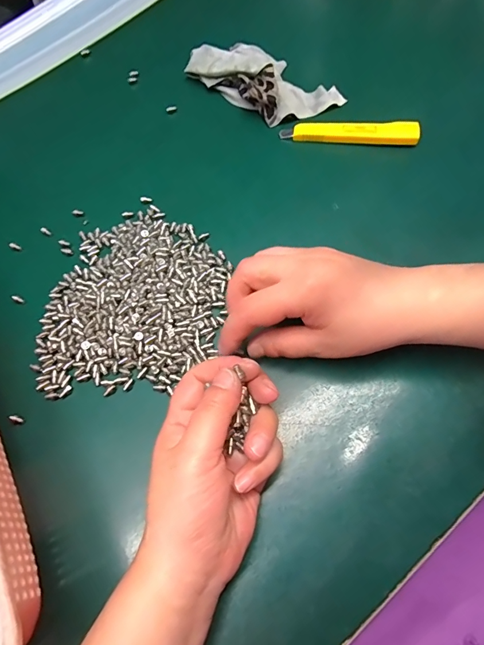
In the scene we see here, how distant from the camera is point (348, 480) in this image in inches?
9.76

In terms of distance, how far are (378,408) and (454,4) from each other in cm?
50.8

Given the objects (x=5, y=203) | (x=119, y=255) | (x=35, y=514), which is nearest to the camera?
(x=35, y=514)

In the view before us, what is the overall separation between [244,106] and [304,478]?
1.166 ft

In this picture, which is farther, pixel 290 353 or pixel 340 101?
pixel 340 101

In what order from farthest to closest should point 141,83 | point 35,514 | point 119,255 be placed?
1. point 141,83
2. point 119,255
3. point 35,514

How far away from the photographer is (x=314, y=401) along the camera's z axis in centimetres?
27.1

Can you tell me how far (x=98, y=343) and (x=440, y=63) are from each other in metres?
0.50

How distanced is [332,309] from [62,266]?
0.23 metres

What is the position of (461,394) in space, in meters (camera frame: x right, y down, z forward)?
(0.149, 0.049, 0.262)

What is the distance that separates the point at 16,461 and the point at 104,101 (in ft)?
1.20

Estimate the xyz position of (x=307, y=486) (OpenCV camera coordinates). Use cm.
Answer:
(4.2, 10.6, 24.8)

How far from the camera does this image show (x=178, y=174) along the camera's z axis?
14.59 inches

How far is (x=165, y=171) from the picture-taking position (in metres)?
0.37

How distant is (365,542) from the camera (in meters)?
0.23

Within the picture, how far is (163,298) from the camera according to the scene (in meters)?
0.30

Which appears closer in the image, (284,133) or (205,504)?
(205,504)

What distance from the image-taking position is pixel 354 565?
0.23 meters

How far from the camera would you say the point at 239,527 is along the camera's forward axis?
0.699 ft

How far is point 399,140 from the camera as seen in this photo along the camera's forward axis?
0.36 m

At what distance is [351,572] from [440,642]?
51 mm

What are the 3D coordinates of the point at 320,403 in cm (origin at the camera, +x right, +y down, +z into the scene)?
(5.5, 5.7, 26.9)

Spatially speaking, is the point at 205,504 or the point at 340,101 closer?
the point at 205,504
